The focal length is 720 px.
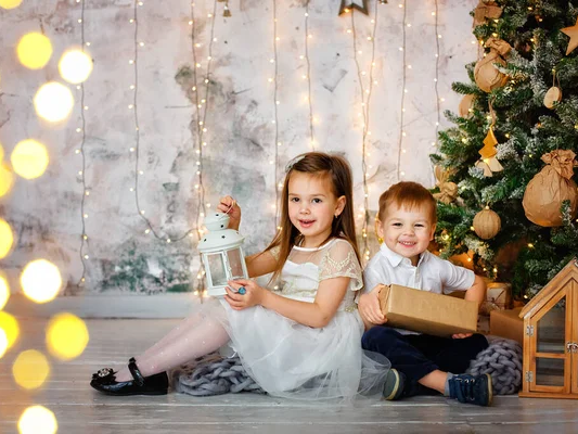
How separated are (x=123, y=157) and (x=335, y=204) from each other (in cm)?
197

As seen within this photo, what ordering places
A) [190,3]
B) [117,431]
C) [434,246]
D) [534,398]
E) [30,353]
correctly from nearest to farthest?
[117,431], [534,398], [30,353], [434,246], [190,3]

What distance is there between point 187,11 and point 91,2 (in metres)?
0.53

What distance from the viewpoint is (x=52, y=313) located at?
3.90 m

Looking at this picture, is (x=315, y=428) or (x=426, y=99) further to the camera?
(x=426, y=99)

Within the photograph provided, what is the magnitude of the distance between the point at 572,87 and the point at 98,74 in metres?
2.43

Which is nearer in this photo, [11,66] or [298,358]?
[298,358]

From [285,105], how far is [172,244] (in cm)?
98

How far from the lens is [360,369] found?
2081 millimetres

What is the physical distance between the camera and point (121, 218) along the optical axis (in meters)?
3.95

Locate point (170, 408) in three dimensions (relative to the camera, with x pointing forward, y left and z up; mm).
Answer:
(1967, 322, -521)

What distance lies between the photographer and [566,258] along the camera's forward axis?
2722 mm

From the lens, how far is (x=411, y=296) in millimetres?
2083

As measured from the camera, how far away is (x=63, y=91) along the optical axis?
12.9 feet

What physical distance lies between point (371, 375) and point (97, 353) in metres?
1.26

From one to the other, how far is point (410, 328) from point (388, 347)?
12 cm

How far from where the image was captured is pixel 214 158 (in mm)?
3950

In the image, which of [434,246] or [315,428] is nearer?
[315,428]

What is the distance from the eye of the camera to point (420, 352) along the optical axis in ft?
7.27

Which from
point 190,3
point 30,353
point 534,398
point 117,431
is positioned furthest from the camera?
point 190,3

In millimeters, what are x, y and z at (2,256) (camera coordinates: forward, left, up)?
(3926, 1559, -216)

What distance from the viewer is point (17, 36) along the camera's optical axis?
12.9 ft

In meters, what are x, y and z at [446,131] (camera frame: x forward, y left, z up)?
(3.28, -0.71, 0.38)
